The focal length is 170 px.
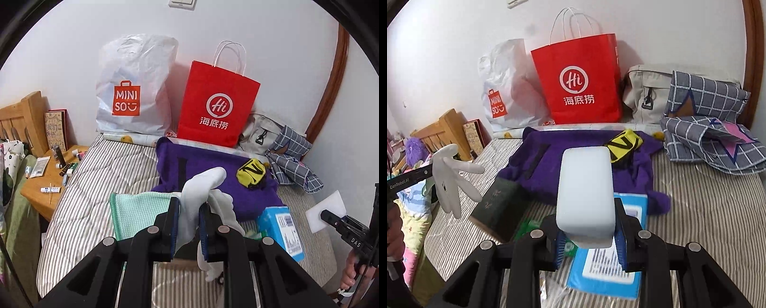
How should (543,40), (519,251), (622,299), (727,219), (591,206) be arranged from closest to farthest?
(519,251) < (591,206) < (622,299) < (727,219) < (543,40)

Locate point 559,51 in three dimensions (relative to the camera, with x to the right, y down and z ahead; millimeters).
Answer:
(-52, -282, 400)

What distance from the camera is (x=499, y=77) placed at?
1.514 feet

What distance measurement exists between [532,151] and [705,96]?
1.643ft

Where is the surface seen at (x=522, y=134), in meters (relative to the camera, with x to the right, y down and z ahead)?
(-0.171, -0.063, 0.512)

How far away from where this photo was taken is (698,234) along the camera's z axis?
207mm

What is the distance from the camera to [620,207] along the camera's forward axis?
10.2 cm

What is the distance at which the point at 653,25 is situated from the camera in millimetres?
356

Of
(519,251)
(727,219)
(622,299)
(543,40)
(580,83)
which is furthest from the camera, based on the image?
(543,40)

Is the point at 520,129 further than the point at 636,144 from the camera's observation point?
Yes

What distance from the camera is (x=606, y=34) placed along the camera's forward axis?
33.9cm

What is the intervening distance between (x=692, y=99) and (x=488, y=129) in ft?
3.164

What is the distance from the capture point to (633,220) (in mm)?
89

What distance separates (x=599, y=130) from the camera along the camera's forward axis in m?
0.436

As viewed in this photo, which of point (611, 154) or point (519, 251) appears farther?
point (611, 154)

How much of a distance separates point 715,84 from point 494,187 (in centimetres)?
57.5

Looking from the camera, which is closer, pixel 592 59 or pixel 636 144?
pixel 636 144

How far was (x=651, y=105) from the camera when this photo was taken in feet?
1.348

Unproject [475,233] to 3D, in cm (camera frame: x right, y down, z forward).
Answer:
(-24.4, 18.3, 31.2)

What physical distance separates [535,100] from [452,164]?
39.2 cm

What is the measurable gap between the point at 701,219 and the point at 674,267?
0.254 metres

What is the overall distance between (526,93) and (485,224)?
415mm

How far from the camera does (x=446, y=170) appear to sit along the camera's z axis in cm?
20.1
